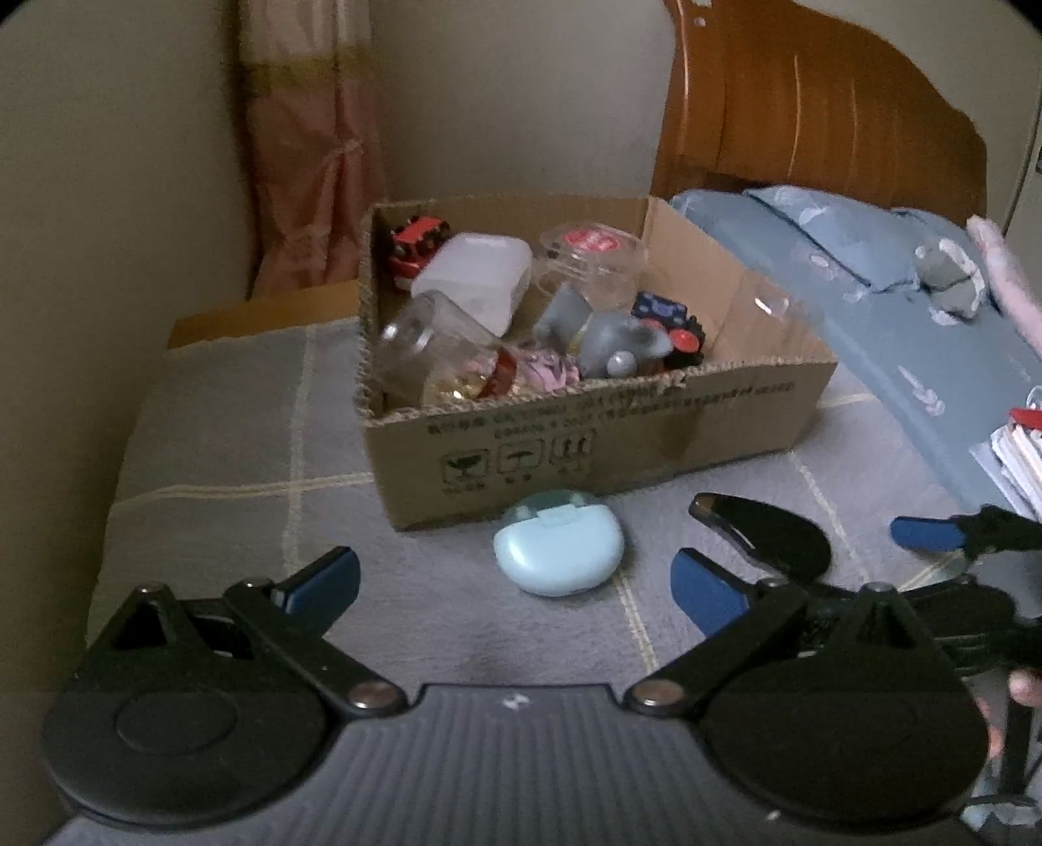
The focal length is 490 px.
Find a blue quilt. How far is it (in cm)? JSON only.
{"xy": [912, 326], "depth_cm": 67.6}
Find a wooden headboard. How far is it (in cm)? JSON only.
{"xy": [815, 111], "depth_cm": 89.2}
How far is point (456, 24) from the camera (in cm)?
76.5
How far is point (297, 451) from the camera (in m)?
0.256
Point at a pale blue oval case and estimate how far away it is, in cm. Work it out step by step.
Position in the image: (559, 552)
Edges: (498, 565), (619, 522)
Size in the image = sqrt((619 - 498)**2 + (565 - 522)**2) = 128 px
Real size ~ 5.8 cm
Distance from the camera = focal length * real size / size in the image = 490 * 5.8 / 128 = 22.2 cm
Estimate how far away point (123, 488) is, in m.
0.223
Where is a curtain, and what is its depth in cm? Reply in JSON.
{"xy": [313, 144], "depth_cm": 64.5}
